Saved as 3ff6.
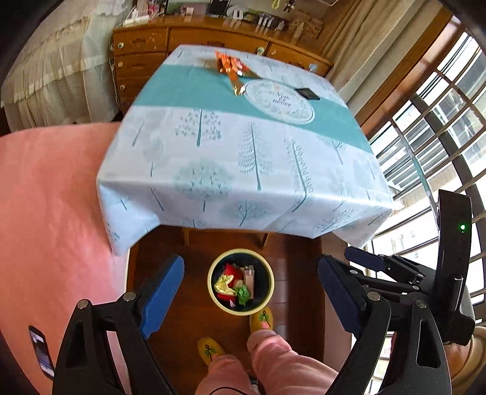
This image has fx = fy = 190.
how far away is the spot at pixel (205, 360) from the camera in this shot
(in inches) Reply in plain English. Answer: The spot at pixel (205, 360) lies at roughly 22.6 inches from the camera.
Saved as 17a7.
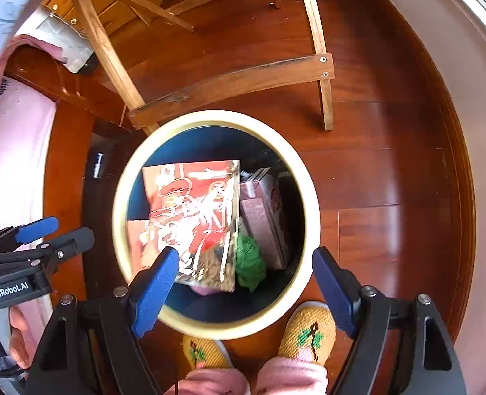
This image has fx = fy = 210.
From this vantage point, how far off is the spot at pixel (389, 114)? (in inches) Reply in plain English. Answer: The spot at pixel (389, 114) lies at roughly 15.0 inches from the camera.
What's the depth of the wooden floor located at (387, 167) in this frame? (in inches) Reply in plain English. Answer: The camera is separated from the wooden floor located at (387, 167) by 14.8 inches.
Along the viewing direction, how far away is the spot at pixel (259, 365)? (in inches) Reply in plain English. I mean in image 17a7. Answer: Looking through the camera, the spot at pixel (259, 365) is about 15.5 inches away.
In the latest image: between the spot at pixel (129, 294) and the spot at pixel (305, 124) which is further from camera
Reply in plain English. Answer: Given the spot at pixel (129, 294) and the spot at pixel (305, 124), the farther one from the lens is the spot at pixel (305, 124).
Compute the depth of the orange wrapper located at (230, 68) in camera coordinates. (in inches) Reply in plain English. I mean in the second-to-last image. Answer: The z-distance from the camera to the orange wrapper located at (230, 68) is 15.9 inches.
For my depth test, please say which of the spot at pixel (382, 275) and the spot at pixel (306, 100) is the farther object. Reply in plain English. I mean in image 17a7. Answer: Of the pair the spot at pixel (382, 275) and the spot at pixel (306, 100), the one farther out is the spot at pixel (306, 100).
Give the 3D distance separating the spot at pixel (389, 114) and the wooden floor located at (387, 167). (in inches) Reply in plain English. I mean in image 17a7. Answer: The spot at pixel (389, 114) and the wooden floor located at (387, 167) sit about 5.5 inches from each other.
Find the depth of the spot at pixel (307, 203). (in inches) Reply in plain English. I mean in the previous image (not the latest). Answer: The range from the camera to the spot at pixel (307, 203) is 12.2 inches.
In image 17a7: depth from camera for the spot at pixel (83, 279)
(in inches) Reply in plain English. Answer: Looking through the camera, the spot at pixel (83, 279) is about 16.5 inches away.
